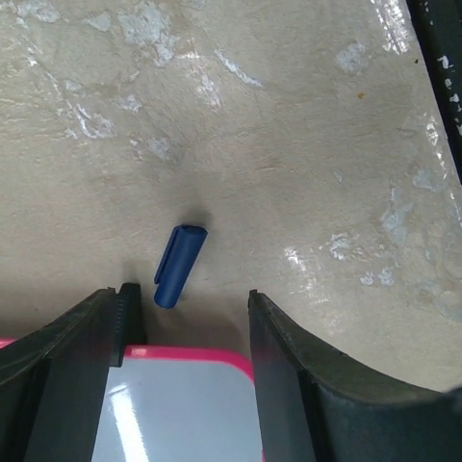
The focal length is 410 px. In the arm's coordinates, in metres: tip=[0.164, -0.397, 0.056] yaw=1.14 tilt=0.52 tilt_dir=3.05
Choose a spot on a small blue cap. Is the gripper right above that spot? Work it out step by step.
Small blue cap: pixel (189, 235)
Going straight down, the gripper lands at: (199, 260)
Offset right in the picture ~ -0.005 m
Offset up in the picture ~ 0.012 m
Picture right, in the arm's axes = (cos(yaw), sin(yaw)) = (cos(1.14), sin(1.14)) = (0.418, 0.909)
Picture up, in the arm's axes = (-sin(yaw), cos(yaw)) = (-0.909, 0.418)
Move = offset right * picture right + offset up * picture up = -0.005 * (0.418, 0.909) + 0.012 * (-0.909, 0.418) = (-0.013, 0.000) m
Goal = tip + move = (0.164, -0.397) + (-0.013, 0.000) = (0.151, -0.397) m
Length of the move = sqrt((-0.013)**2 + 0.000**2) = 0.013 m
Lined up (within 0.02 m)? 0.013 < 0.02, so yes
